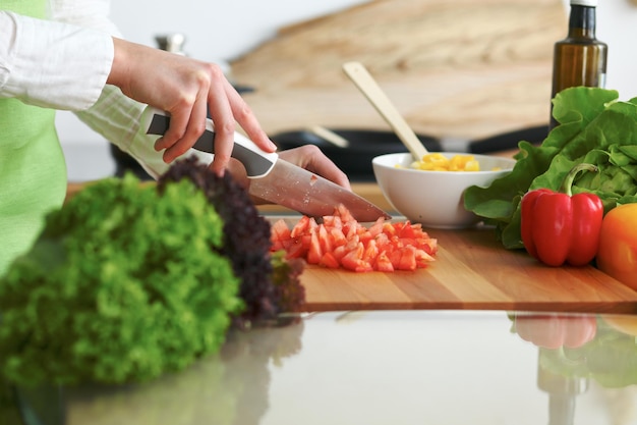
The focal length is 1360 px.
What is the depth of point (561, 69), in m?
1.48
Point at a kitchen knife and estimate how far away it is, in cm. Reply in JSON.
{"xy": [278, 175], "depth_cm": 135.9}
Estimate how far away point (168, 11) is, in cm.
226.5
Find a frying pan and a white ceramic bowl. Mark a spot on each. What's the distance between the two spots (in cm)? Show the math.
Frying pan: pixel (355, 149), depth ≈ 210.1 cm
White ceramic bowl: pixel (435, 189), depth ≈ 143.0 cm
Offset across the image ≈ 9.8 cm
Depth offset = 210.1 - 143.0 = 67.1 cm
Total distance = √(offset across the image² + depth offset²) = √(9.8² + 67.1²) = 67.8 cm
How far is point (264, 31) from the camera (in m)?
2.29
